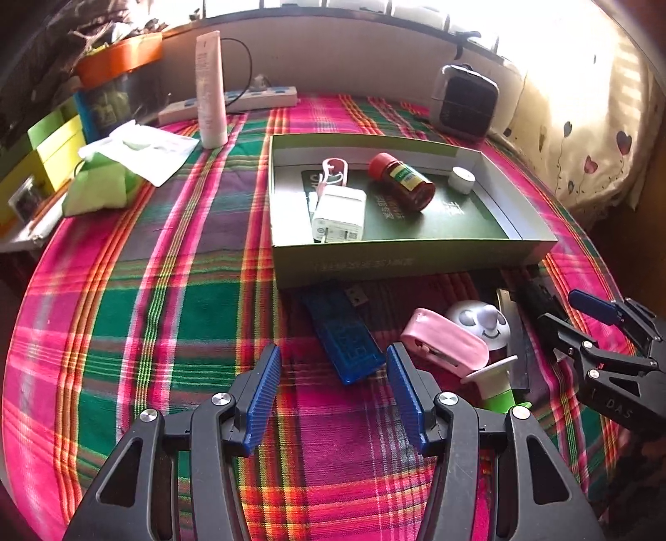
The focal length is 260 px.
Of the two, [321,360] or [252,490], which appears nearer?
[252,490]

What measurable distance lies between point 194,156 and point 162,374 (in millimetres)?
243

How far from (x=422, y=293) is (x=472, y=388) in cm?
6.8

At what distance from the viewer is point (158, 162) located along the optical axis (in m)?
0.202

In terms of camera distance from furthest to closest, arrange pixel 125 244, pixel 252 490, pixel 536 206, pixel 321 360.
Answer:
pixel 536 206
pixel 125 244
pixel 321 360
pixel 252 490

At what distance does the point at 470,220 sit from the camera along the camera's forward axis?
0.209 meters

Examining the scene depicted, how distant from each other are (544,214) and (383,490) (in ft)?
1.232

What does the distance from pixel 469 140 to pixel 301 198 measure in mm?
370

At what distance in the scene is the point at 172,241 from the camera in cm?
16.4

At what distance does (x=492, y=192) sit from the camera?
23.8 cm

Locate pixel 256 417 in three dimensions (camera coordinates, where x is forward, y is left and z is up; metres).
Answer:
(0.074, 0.025, -0.044)

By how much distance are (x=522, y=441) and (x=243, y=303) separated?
5.73 inches

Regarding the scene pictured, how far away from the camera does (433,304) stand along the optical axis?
0.503 ft

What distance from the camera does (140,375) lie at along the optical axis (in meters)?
0.107

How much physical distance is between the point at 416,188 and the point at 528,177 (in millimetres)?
346

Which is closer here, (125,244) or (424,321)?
(424,321)

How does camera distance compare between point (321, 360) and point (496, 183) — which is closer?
point (321, 360)

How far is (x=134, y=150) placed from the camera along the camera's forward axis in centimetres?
19.7

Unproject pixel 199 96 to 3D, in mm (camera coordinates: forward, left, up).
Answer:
(199, 146, 206)

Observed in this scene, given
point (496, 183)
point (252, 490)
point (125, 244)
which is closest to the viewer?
point (252, 490)

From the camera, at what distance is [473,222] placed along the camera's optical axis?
208 millimetres

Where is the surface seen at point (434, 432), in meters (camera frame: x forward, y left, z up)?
(0.065, -0.032, -0.046)

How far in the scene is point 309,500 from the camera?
0.278ft
